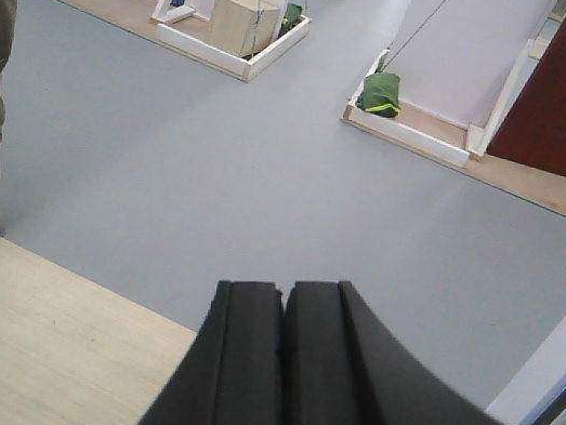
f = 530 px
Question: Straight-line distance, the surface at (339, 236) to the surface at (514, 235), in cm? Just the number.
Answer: 83.9

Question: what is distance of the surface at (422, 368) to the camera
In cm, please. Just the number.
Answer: 9.3

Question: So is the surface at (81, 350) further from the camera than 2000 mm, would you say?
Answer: nope

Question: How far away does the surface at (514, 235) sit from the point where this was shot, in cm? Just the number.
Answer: 224.1

